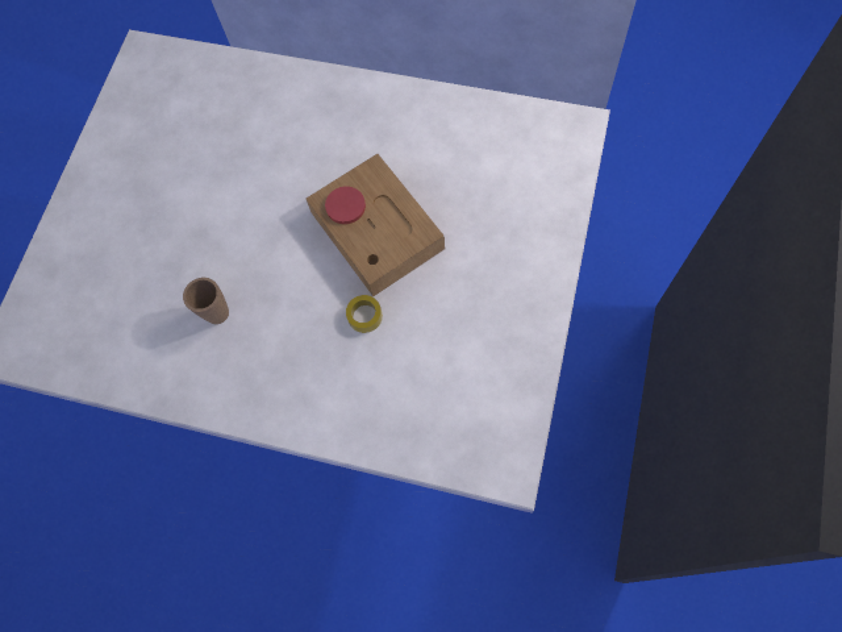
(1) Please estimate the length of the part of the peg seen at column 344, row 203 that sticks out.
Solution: 0.8 cm
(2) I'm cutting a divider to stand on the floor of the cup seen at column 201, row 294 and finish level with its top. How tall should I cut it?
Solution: 6.4 cm
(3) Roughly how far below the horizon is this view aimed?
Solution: 69°
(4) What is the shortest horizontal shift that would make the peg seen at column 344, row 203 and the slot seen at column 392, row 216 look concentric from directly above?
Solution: 6.6 cm
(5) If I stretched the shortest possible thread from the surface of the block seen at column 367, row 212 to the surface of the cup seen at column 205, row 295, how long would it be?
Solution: 16.3 cm
